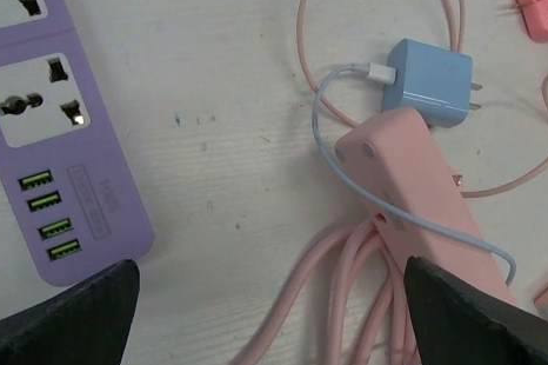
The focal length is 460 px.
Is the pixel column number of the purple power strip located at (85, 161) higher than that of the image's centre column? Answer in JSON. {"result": "no"}
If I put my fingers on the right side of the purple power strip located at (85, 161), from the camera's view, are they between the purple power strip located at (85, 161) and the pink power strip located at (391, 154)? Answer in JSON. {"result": "yes"}
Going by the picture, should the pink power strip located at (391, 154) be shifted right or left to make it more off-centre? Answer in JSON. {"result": "right"}
